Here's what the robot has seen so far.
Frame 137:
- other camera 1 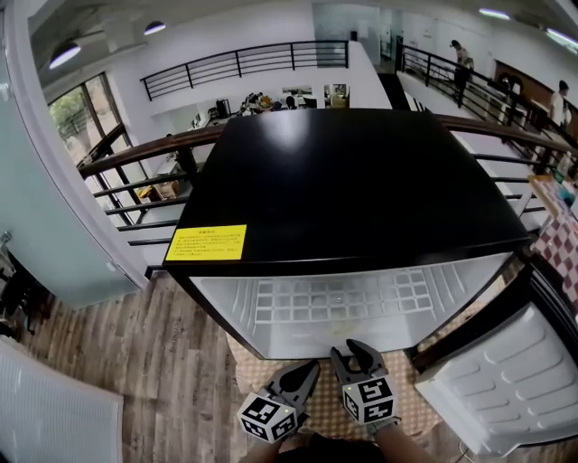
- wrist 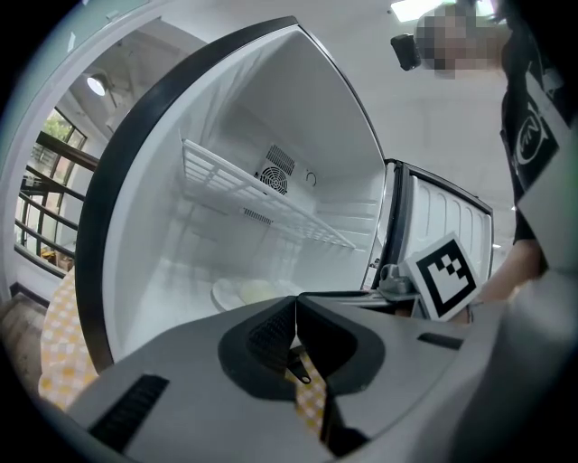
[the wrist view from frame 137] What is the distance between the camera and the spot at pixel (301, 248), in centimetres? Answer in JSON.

{"value_cm": 42.9}

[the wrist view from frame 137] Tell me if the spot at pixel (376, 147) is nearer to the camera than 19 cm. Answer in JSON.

{"value": false}

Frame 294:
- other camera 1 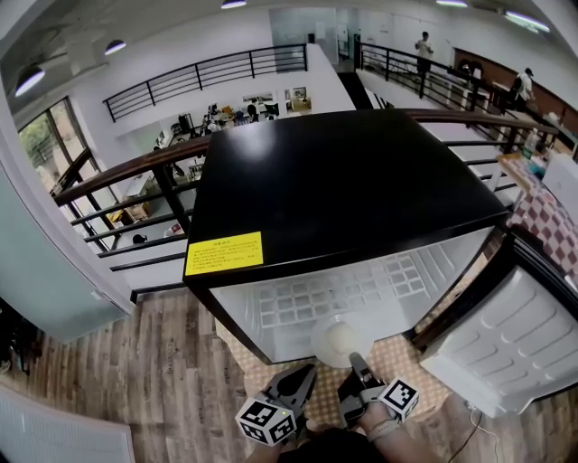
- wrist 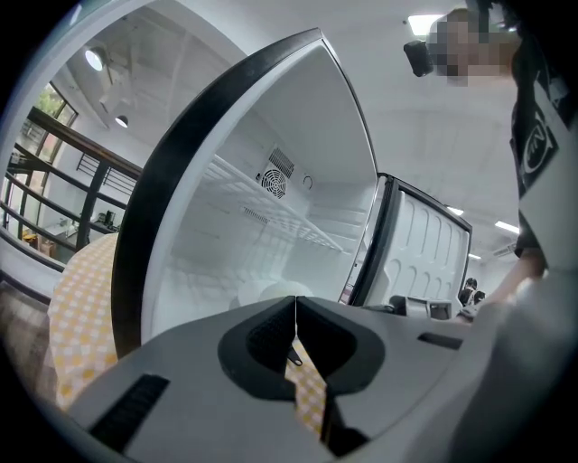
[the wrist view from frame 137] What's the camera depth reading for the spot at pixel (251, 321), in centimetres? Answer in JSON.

{"value_cm": 6.8}

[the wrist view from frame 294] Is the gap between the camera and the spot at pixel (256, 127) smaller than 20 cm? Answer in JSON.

{"value": false}

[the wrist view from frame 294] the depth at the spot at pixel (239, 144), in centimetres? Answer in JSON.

{"value_cm": 26.4}

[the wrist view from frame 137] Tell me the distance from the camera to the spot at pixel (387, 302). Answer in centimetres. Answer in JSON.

{"value_cm": 10.0}

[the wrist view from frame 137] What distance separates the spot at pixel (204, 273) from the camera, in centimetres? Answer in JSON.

{"value_cm": 25.0}

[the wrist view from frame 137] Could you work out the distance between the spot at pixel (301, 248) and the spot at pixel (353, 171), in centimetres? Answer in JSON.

{"value_cm": 28.4}

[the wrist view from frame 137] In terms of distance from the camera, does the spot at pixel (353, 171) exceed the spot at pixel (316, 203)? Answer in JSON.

{"value": false}

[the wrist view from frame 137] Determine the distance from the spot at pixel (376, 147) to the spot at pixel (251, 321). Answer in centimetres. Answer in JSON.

{"value_cm": 39.3}

